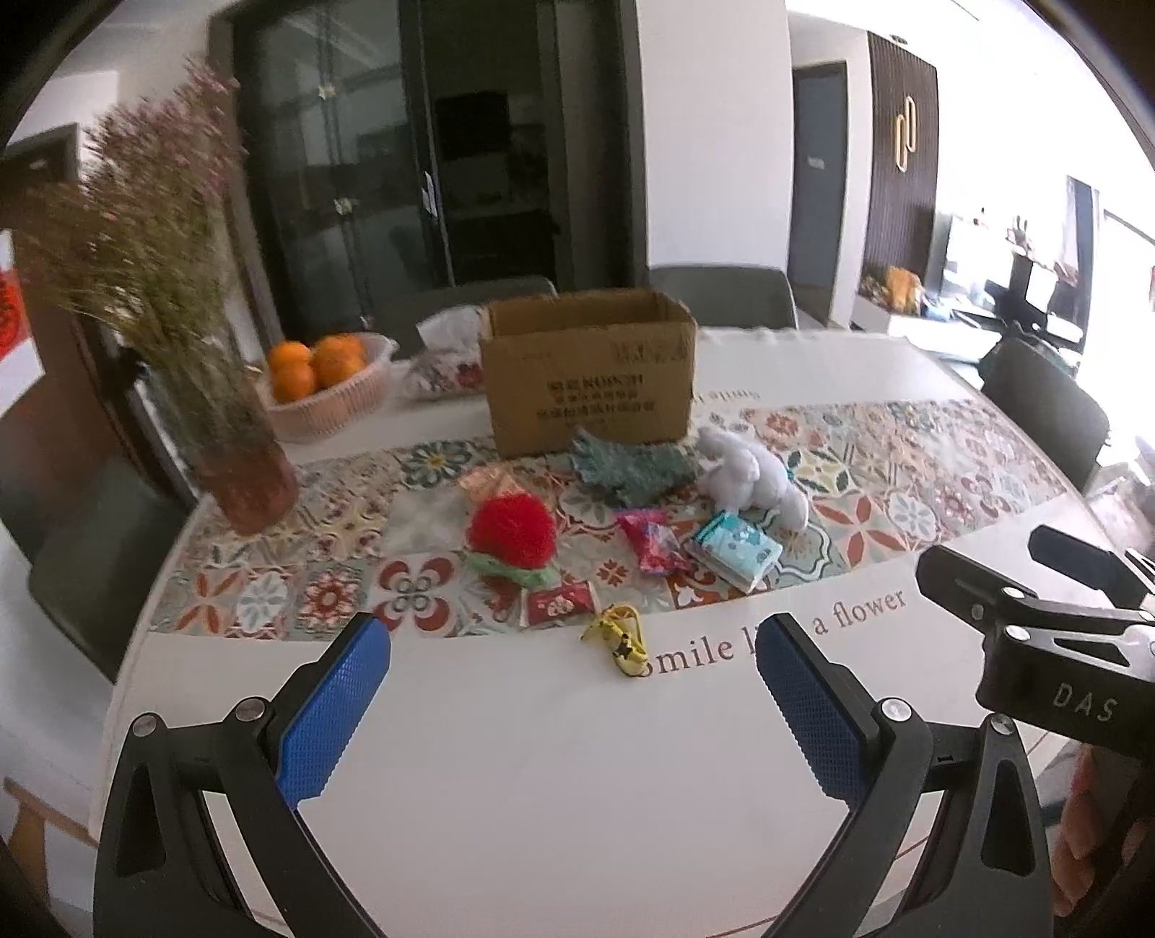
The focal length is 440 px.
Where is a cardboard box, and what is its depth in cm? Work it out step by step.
Pixel: (603, 363)
Endpoints: (485, 380), (693, 359)
Apparent span = √((693 − 485)² + (380 − 359)²) = 209 px
True span ≈ 22.5 cm
Depth = focal length × true span ÷ apparent span = 440 × 22.5 ÷ 209 = 47.4 cm
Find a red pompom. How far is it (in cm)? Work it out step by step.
Pixel: (511, 529)
Endpoints: (476, 511), (555, 544)
Apparent span = √((555 − 476)² + (544 − 511)²) = 86 px
True span ≈ 7.2 cm
Depth = focal length × true span ÷ apparent span = 440 × 7.2 ÷ 86 = 36.8 cm
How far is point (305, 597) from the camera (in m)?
0.382
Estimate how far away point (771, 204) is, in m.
1.307
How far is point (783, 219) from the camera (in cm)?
134.8
